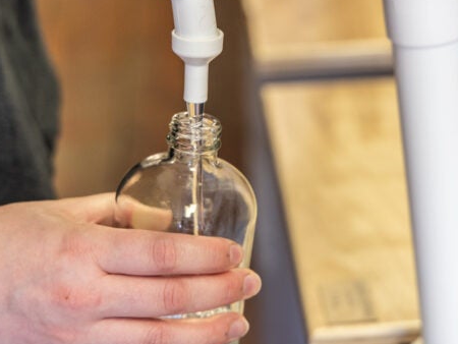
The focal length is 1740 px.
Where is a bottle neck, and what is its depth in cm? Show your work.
Position in the image: (193, 135)
Edges: (167, 136), (219, 135)
Span in the image = sqrt((219 - 167)^2 + (136 - 135)^2) = 52 px
Real span: about 2.7 cm
Depth = focal length * real span / span in the image = 1740 * 2.7 / 52 = 90.3 cm
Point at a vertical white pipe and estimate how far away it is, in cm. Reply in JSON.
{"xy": [434, 91], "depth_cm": 94.8}
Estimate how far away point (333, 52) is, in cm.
165.6
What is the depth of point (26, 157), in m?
1.227
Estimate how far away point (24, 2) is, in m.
1.382
